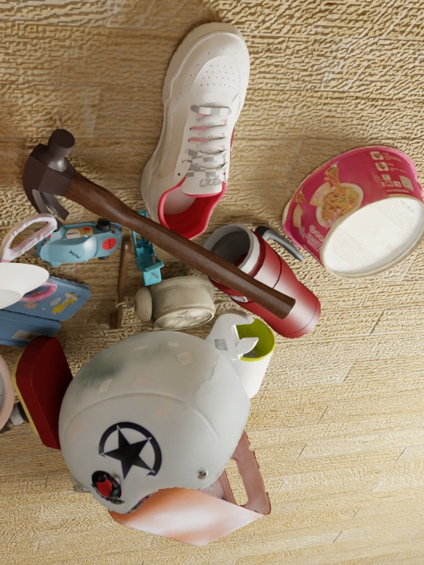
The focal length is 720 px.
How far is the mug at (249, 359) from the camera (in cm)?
106.2
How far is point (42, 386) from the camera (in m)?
0.952
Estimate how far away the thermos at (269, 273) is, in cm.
94.8
